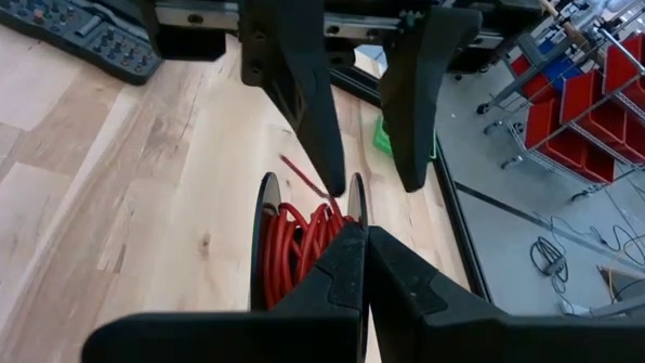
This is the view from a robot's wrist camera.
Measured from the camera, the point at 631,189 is 4.7 meters away.
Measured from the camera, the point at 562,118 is 2.6 meters away.
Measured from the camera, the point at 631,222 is 3.9 meters away.
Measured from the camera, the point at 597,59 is 2.6 meters away.
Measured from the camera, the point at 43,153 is 0.3 meters away.
